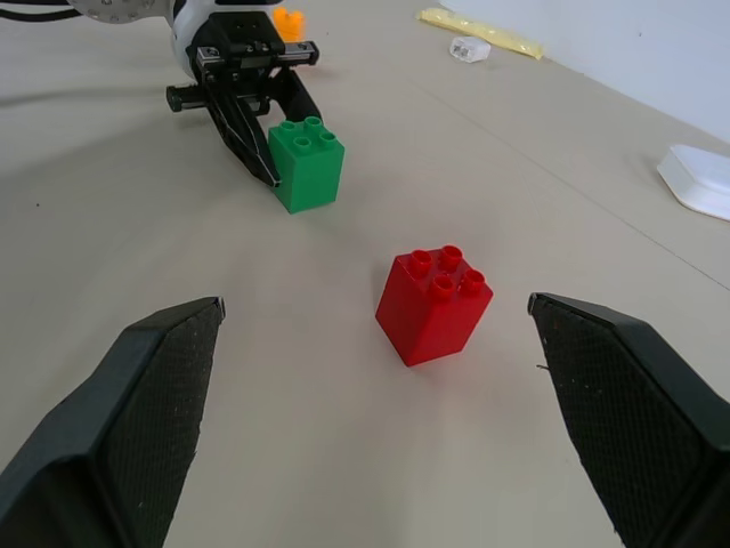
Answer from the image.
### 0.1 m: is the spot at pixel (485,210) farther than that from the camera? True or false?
true

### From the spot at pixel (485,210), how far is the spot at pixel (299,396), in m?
Around 0.194 m, point to point.

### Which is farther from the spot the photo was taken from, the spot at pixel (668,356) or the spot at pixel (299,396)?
The spot at pixel (299,396) is further.

